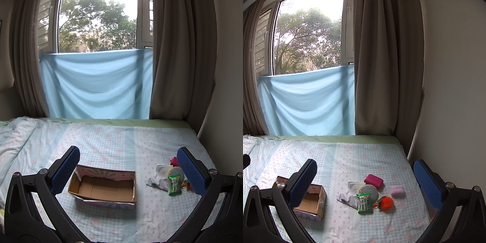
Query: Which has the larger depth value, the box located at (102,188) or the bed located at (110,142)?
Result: The bed
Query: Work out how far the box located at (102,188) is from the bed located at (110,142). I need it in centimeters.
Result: 36.5 cm
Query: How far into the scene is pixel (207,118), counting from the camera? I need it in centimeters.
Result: 86.6 cm
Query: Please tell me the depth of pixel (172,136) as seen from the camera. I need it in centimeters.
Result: 84.3 cm
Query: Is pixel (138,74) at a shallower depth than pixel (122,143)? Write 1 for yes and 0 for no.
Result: 0
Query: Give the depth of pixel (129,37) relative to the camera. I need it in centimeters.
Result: 87.4 cm
